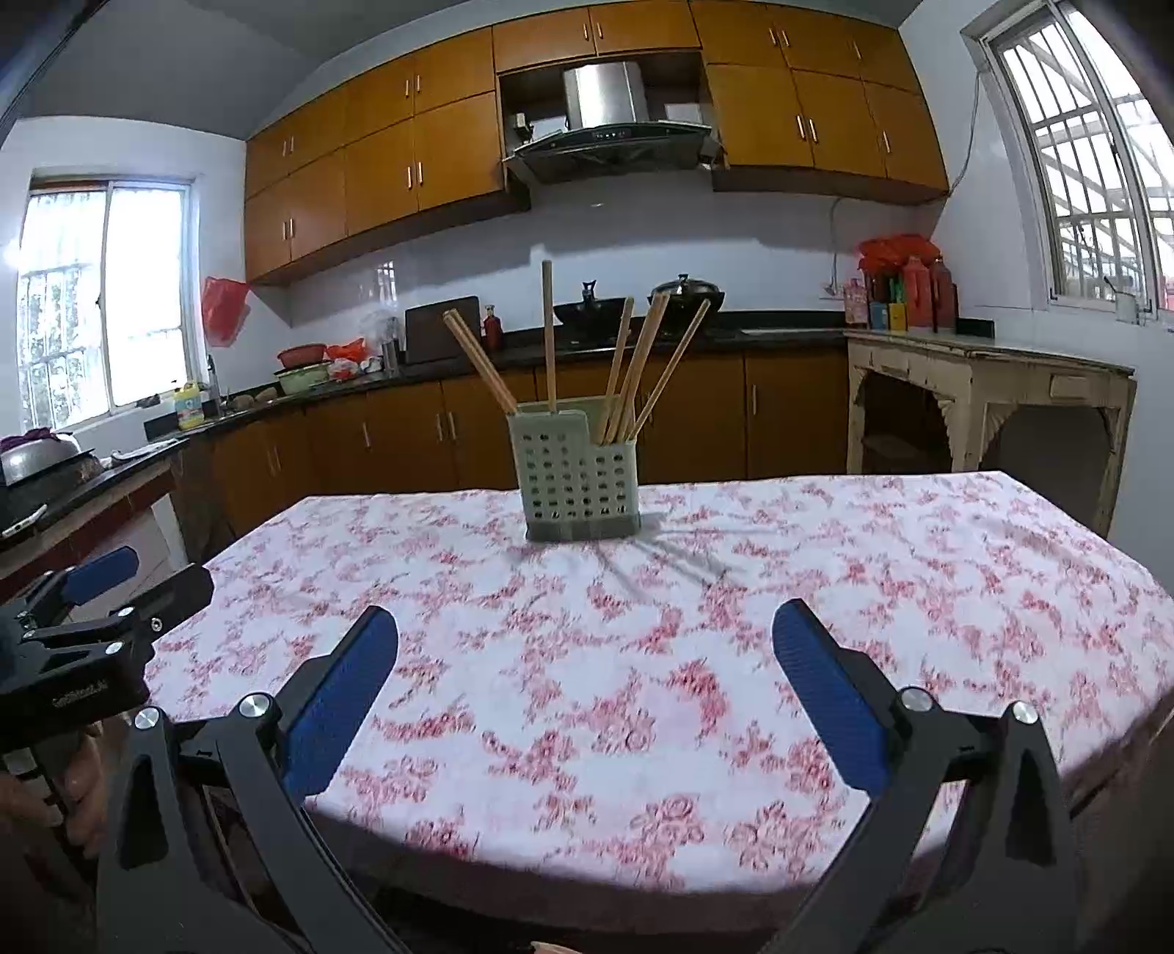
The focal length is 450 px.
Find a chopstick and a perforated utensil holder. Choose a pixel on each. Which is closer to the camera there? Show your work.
Chopstick: at (470, 346), depth ≈ 41.6 cm
Perforated utensil holder: at (577, 485), depth ≈ 47.2 cm
Comparison: 41.6 < 47.2
Closer to the camera: chopstick
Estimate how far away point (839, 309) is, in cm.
185.5
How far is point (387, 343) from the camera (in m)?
2.152
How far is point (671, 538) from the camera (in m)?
0.475
